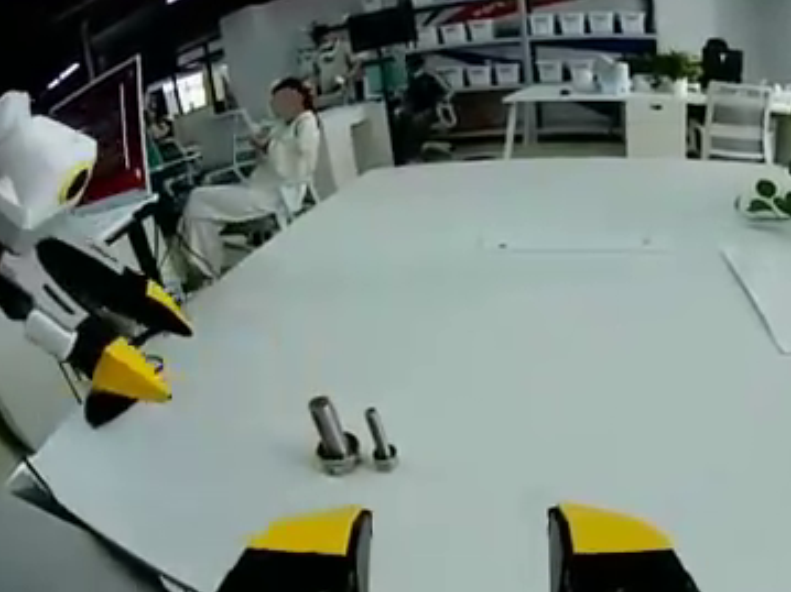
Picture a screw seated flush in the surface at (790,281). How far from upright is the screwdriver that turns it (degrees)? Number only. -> 0
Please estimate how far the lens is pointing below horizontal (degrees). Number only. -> 27
